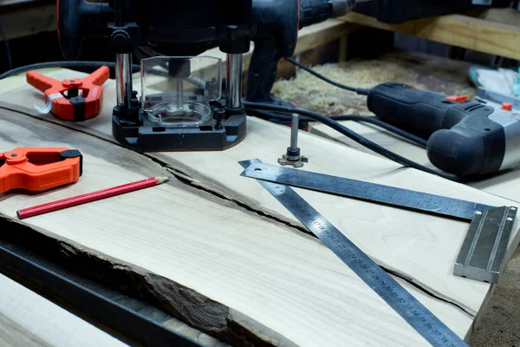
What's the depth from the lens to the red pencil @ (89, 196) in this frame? Around 96.6 cm
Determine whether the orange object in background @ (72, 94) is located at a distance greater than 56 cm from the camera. Yes
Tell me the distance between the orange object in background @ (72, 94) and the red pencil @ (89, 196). Around 24.7 cm
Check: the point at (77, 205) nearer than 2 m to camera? Yes
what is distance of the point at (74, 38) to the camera Around 103.3 cm
